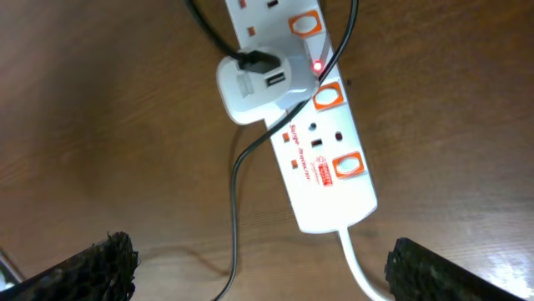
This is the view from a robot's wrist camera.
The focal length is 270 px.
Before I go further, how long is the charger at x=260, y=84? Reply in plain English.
The overall length of the charger at x=260, y=84 works out to 2.6 inches.

